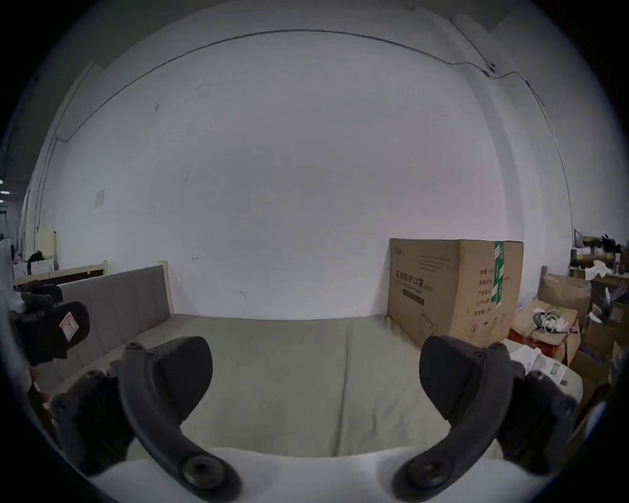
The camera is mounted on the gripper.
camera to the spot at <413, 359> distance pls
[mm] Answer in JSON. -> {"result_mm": 621}
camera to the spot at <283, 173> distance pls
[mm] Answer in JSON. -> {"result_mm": 1065}
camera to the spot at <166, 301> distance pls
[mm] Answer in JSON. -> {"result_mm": 1001}
